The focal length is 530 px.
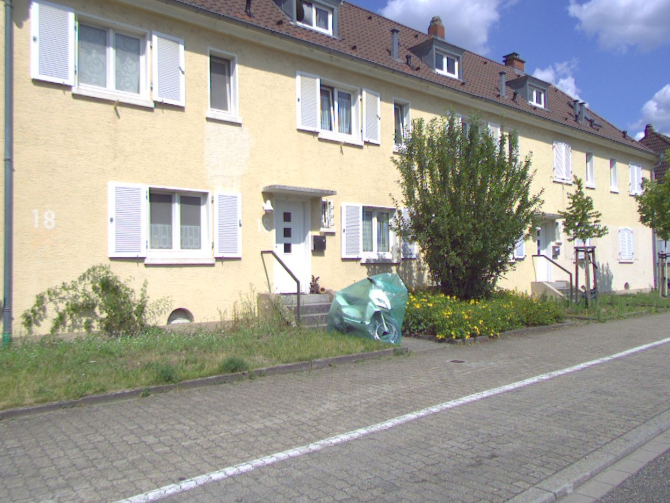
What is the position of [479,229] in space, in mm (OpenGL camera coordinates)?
(3003, 438, -11348)

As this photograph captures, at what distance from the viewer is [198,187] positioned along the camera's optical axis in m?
10.7

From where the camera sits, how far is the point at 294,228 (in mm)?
12492

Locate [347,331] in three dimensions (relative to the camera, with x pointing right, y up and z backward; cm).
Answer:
(22, -141, -979)

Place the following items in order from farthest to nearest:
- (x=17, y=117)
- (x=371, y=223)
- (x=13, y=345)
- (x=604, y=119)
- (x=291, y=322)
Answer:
(x=604, y=119), (x=371, y=223), (x=291, y=322), (x=17, y=117), (x=13, y=345)

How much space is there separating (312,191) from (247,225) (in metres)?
1.70

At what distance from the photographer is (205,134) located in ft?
35.4

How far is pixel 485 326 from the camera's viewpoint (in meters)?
10.0

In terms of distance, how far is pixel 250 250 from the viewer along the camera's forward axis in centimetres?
1141

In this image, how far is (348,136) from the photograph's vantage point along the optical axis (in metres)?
13.6

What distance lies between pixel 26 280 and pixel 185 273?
112 inches

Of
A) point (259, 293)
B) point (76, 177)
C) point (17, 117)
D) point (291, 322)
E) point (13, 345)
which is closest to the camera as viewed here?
point (13, 345)

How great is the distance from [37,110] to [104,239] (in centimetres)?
238

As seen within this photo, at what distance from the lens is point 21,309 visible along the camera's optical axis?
8521 mm

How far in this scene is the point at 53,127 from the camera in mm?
8934

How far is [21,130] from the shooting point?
28.3ft

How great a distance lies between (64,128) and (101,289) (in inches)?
110

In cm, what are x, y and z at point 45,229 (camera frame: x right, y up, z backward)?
(-490, 36, -878)

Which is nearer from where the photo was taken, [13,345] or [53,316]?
[13,345]

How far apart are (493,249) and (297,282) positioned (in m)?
4.42

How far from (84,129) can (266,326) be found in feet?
15.5

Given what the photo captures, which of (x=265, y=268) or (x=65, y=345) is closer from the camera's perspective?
(x=65, y=345)

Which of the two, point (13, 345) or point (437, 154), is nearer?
point (13, 345)
